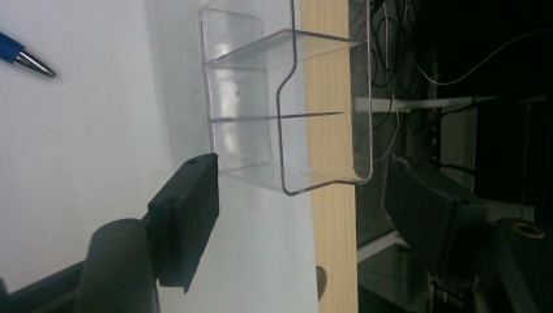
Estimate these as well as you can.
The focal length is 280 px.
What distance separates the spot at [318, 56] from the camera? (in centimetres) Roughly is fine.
18 centimetres
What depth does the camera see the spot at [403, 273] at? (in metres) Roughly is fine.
1.73 metres
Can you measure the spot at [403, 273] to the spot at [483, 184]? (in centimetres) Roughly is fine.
70 centimetres
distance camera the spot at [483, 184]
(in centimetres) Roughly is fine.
160 centimetres
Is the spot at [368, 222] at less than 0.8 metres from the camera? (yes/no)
No
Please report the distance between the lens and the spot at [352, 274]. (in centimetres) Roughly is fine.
37 centimetres
